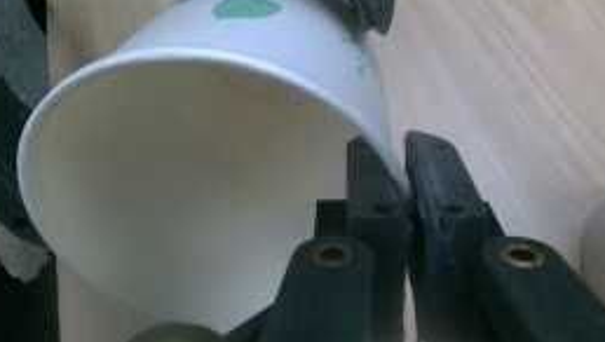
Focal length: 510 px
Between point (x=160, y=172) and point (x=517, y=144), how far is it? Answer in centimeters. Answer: about 15.6 centimetres
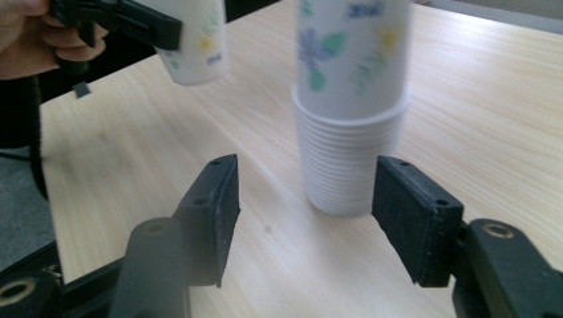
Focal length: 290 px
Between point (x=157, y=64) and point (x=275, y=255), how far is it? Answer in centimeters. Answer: about 39.1 centimetres
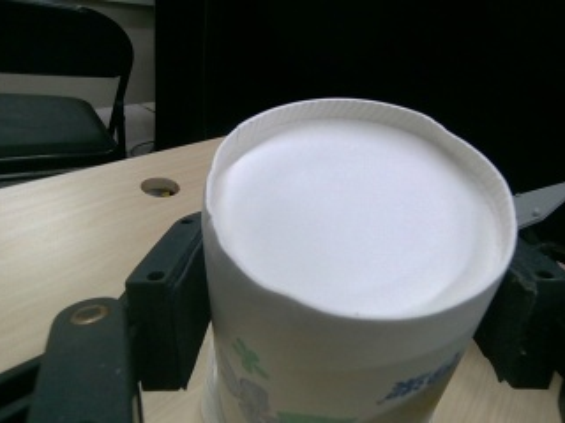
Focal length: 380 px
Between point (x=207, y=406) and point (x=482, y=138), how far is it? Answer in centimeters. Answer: about 79.7 centimetres
